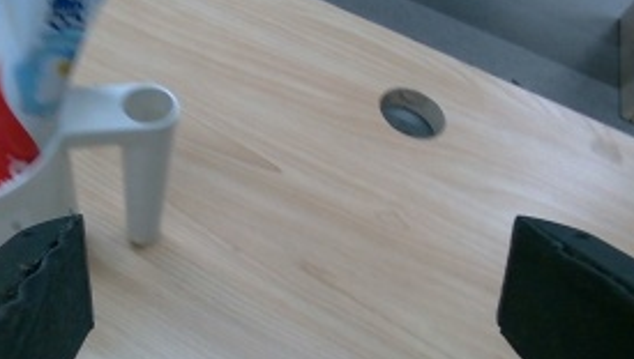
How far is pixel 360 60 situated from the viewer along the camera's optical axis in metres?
0.394

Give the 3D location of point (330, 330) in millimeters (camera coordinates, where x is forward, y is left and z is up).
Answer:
(254, -7, -77)

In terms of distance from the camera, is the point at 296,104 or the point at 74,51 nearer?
the point at 74,51

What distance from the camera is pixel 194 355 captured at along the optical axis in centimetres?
22.6

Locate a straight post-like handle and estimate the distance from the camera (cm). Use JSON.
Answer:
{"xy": [141, 162], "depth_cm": 19.3}

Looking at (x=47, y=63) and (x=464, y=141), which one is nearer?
(x=47, y=63)

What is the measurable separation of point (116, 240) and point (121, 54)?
146mm

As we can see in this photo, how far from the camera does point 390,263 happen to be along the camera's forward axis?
0.289m

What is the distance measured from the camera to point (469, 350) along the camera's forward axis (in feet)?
0.884

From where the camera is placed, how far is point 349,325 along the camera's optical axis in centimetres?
25.8

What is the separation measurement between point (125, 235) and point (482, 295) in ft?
0.660

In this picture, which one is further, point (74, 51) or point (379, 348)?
point (379, 348)

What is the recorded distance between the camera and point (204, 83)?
0.334m

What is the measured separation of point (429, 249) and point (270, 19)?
0.709 ft

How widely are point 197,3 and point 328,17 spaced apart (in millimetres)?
106

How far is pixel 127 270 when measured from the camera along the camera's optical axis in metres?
0.241

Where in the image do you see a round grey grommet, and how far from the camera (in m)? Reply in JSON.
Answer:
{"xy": [413, 111], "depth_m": 0.382}

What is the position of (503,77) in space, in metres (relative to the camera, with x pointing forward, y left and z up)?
(1.479, -0.509, 0.282)

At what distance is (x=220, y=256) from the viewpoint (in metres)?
0.260
